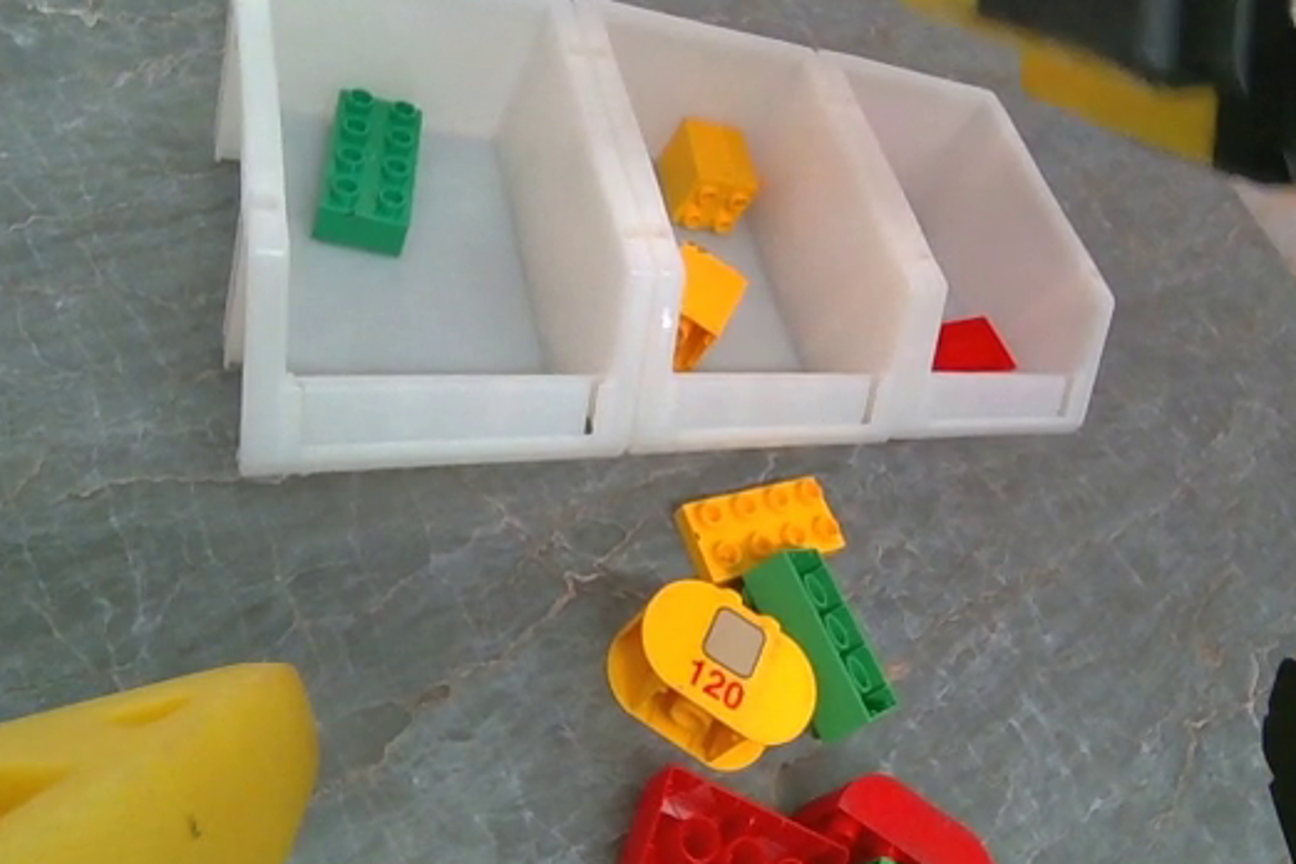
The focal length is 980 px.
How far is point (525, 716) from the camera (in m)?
0.299
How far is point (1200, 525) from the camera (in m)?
0.525
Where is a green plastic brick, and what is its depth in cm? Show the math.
Position in the image: (371, 170)
Opposite edges: (325, 163), (413, 179)
Span in the image = sqrt((413 - 325)**2 + (179 - 163)**2) = 89 px
True span ~ 3.1 cm
Depth = focal length * true span / span in the image = 980 * 3.1 / 89 = 34.1 cm
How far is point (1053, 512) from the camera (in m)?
0.473
